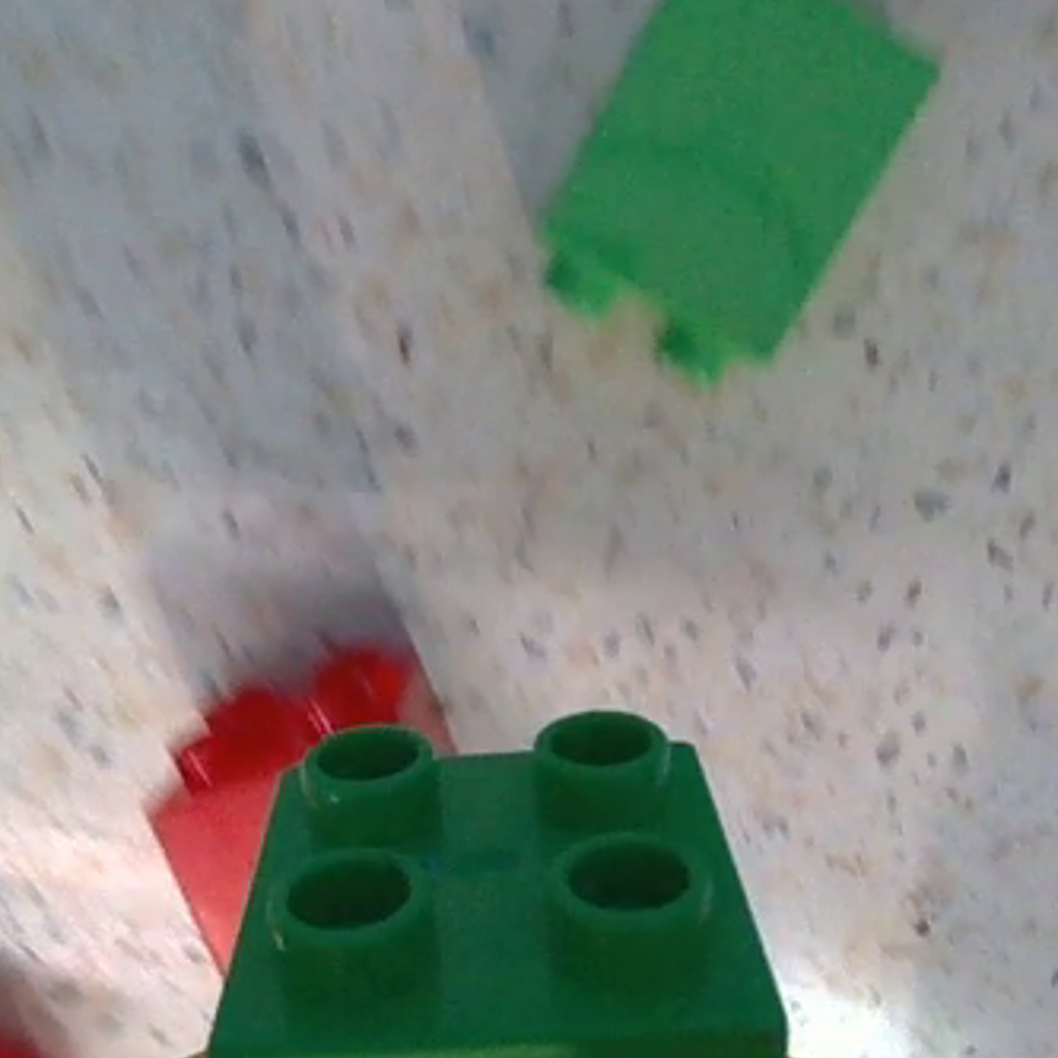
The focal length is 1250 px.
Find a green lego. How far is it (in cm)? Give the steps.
Pixel: (760, 106)
Endpoints: (610, 93), (847, 229)
Span in pixels = sqrt((847 - 610)**2 + (229 - 93)**2) = 273 px
Actual span ~ 3.1 cm
Depth = focal length * actual span / span in pixels = 1250 * 3.1 / 273 = 14.2 cm
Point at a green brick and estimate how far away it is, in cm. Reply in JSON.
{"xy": [500, 1050], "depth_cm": 6.6}
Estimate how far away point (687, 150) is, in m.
0.14
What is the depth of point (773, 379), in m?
0.16
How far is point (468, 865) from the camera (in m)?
0.08
